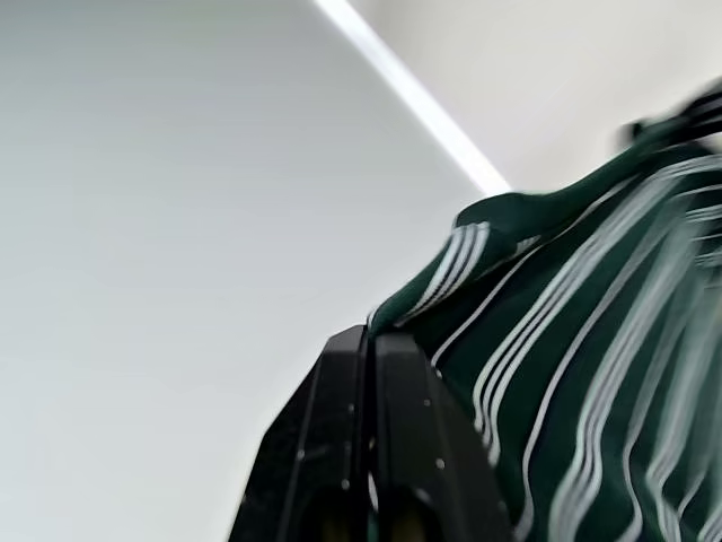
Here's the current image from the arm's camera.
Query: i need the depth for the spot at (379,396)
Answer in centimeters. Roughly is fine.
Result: 7 centimeters
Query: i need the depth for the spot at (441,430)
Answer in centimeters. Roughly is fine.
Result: 6 centimeters
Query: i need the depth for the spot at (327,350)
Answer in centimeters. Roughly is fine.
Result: 8 centimeters
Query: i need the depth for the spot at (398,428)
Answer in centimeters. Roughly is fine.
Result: 6 centimeters
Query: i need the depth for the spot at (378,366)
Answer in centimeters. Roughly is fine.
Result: 7 centimeters
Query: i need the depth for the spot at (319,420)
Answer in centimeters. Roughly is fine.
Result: 6 centimeters
